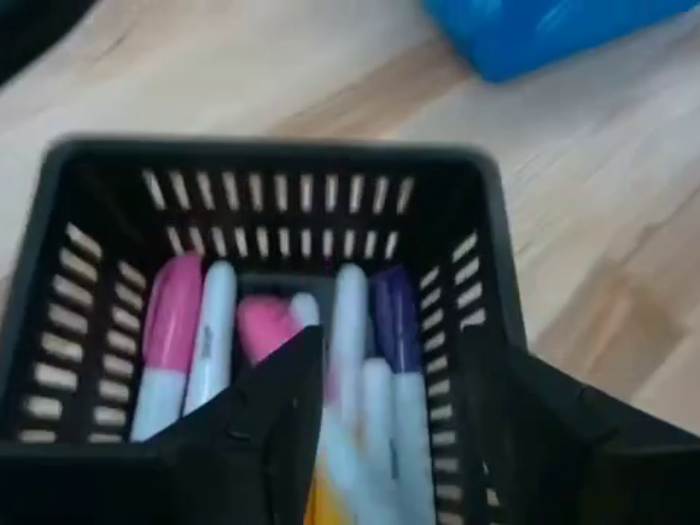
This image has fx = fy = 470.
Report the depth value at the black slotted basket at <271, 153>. I'd estimate 0.118 meters.
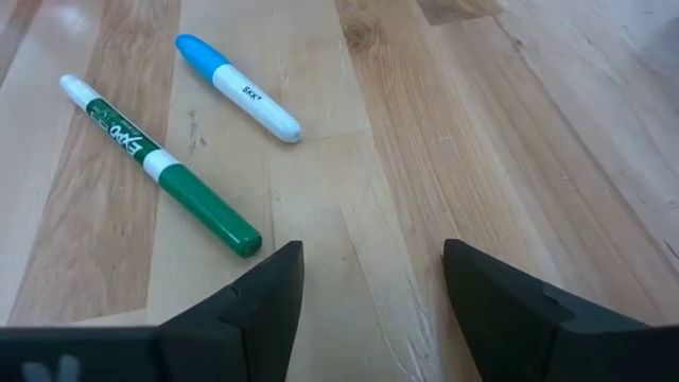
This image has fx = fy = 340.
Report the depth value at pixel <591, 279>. I'd estimate 0.105 meters.
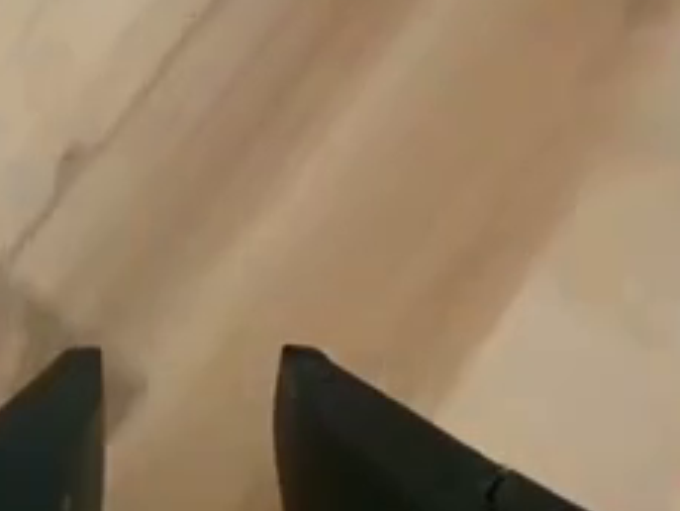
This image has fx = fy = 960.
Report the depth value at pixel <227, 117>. I'd estimate 0.179 meters.
